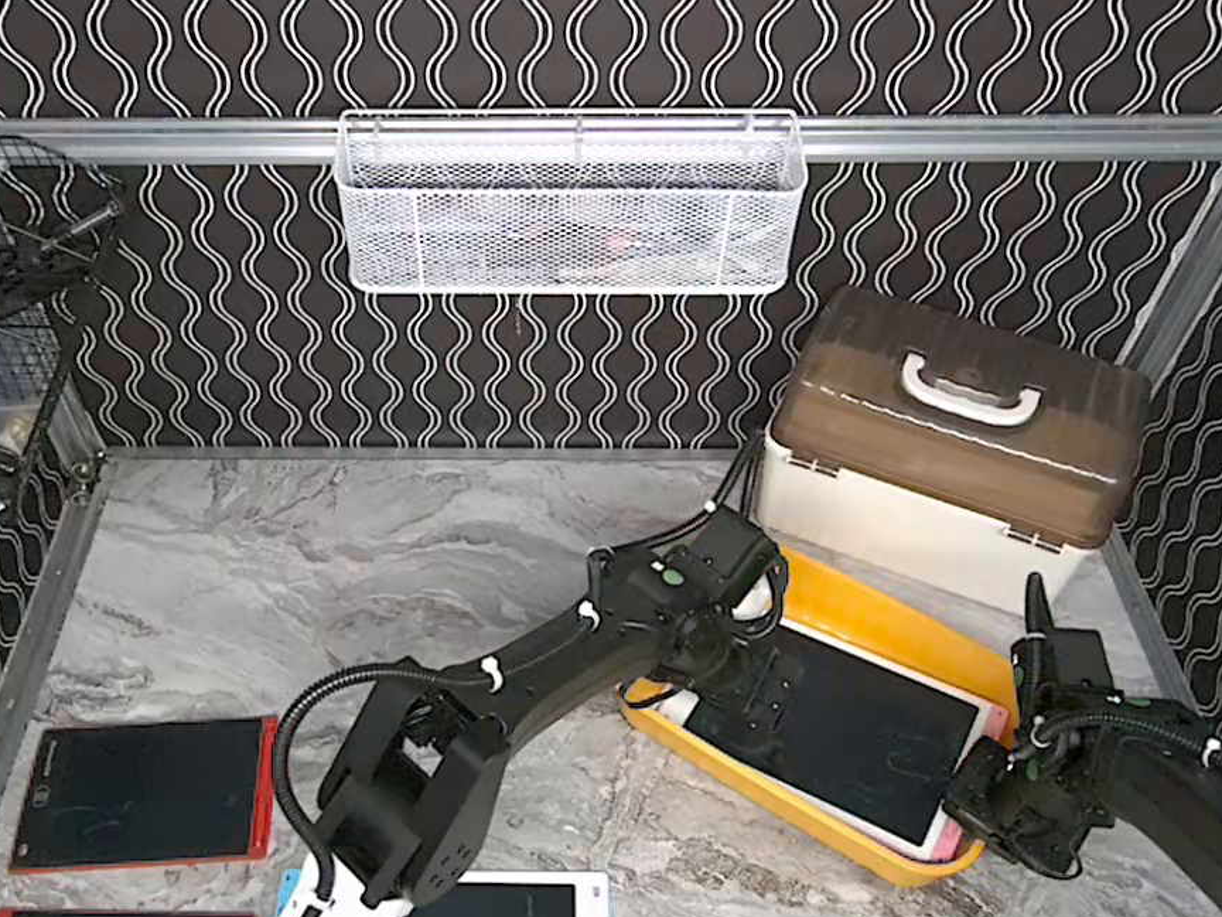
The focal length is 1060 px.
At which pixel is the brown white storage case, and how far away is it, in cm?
(955, 454), 99.2 cm
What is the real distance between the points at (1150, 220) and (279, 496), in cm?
94.0
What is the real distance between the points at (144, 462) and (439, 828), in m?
0.79
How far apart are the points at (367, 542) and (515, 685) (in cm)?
53.7
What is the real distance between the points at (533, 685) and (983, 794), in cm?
40.3
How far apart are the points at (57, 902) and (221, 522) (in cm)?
42.9
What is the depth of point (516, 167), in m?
0.60
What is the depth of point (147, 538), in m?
1.16
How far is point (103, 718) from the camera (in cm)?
100.7
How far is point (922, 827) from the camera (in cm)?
90.4
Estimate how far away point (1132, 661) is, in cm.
106.3
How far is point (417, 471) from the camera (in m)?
1.21
